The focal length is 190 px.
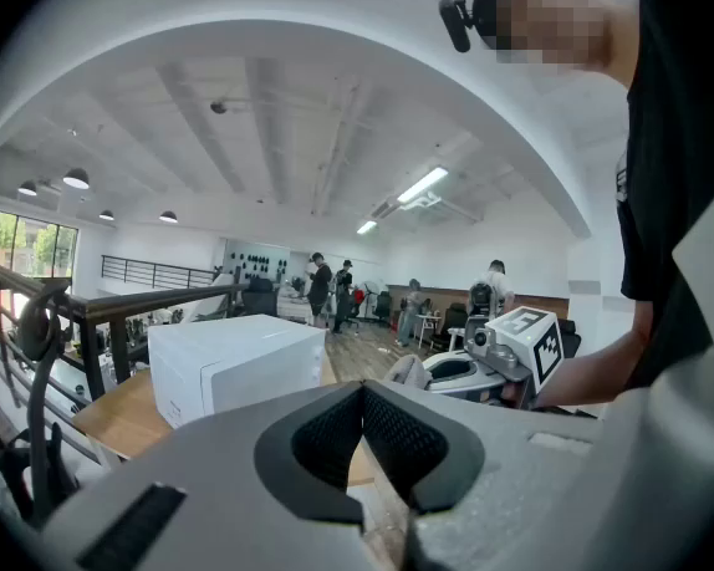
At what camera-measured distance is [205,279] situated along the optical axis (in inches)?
191.05

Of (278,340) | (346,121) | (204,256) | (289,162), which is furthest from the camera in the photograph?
(204,256)

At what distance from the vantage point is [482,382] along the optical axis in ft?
0.52

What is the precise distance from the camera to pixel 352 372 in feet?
8.31

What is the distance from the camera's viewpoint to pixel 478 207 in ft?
10.86

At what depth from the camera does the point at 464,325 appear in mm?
3198

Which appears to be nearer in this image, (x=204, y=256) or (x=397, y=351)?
(x=397, y=351)

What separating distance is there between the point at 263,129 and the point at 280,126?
31.4 centimetres

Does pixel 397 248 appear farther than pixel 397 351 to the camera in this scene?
Yes

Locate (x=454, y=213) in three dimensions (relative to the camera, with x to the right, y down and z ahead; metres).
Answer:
(2.039, -1.521, 3.533)

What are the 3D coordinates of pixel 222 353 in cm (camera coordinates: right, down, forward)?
(-27.8, 14.1, 33.1)

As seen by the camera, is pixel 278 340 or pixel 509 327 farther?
pixel 278 340

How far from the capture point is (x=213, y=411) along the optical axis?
9.99 inches

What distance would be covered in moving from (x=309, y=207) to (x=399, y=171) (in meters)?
3.00

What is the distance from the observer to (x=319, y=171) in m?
3.75

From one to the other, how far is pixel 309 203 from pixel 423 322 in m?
4.53

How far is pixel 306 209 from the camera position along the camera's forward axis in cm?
526.5

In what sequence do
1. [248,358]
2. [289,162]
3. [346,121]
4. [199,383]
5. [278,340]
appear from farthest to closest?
1. [289,162]
2. [346,121]
3. [278,340]
4. [248,358]
5. [199,383]

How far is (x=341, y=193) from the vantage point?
4.56 metres

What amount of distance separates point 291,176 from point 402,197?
2775 millimetres

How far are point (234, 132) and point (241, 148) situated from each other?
51.1 cm

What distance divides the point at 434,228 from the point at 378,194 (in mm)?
1679

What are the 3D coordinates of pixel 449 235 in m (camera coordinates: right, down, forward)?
(2.163, -1.171, 4.055)
